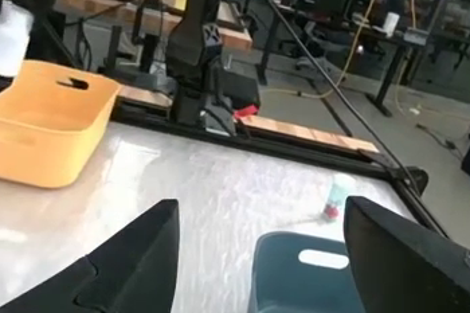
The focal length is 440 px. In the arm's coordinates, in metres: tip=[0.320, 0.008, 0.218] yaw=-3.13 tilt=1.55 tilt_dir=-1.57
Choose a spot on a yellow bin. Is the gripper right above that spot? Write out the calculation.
Yellow bin: pixel (34, 130)
Going straight down, the gripper lands: below the image
Offset right in the image ≈ -0.174 m
Offset up in the image ≈ 0.315 m
Image right, in the arm's axes = (cos(yaw), sin(yaw)) = (cos(-3.13), sin(-3.13)) = (-1.000, -0.012)
Image up, in the arm's axes = (-sin(yaw), cos(yaw)) = (0.012, -1.000)
Move = offset right * image right + offset up * image up = -0.174 * (-1.000, -0.012) + 0.315 * (0.012, -1.000) = (0.178, -0.313) m
New position = tip + move = (0.320, 0.008) + (0.178, -0.313) = (0.498, -0.305) m
Distance to move = sqrt(0.178^2 + (-0.313)^2) = 0.360 m
Lined up (within 0.02 m)? 0.360 >= 0.02, so no
